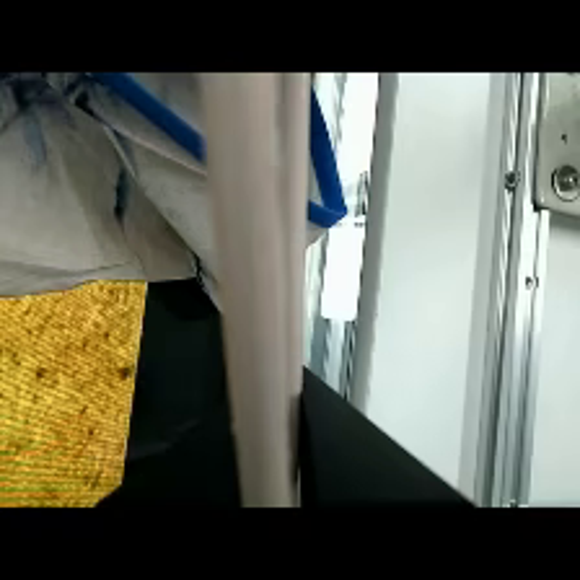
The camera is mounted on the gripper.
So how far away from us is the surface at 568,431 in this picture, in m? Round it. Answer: It's about 0.36 meters away.
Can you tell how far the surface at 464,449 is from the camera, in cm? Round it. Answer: Approximately 33 centimeters.
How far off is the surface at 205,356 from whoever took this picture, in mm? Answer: 278 millimeters.
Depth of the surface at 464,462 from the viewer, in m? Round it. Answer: About 0.33 meters from the camera.
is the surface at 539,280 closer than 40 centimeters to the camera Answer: yes
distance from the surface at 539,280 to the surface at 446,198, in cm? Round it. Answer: I'd say 7 centimeters.
